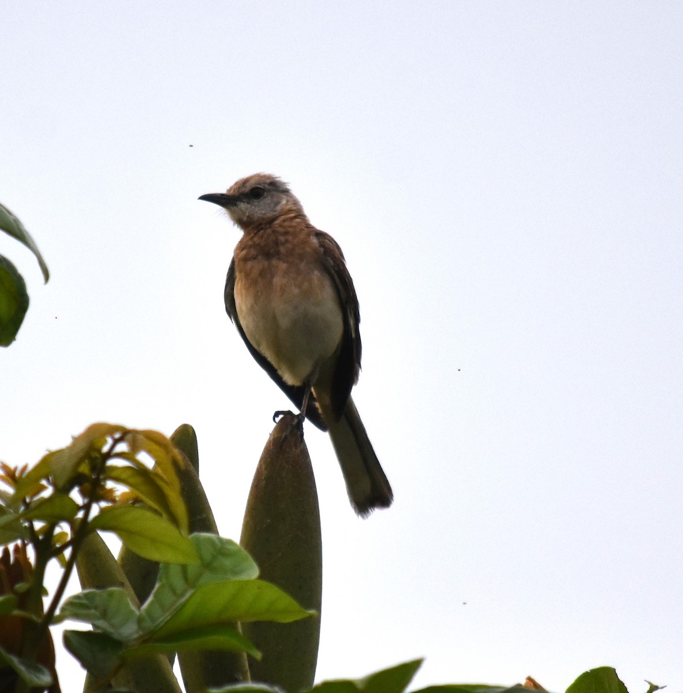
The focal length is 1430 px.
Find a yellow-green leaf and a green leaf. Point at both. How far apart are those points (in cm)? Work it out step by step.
Yellow-green leaf: at (146, 534), depth ≈ 87.2 cm
Green leaf: at (228, 606), depth ≈ 87.5 cm
Gap across the image ≈ 6.7 cm
Depth gap = 87.5 − 87.2 = 0.3 cm
Straight-line distance = √(gap across the image² + depth gap²) = √(6.7² + 0.3²) = 6.7 cm
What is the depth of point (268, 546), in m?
1.020
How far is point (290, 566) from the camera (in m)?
1.018
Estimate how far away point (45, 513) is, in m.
0.867
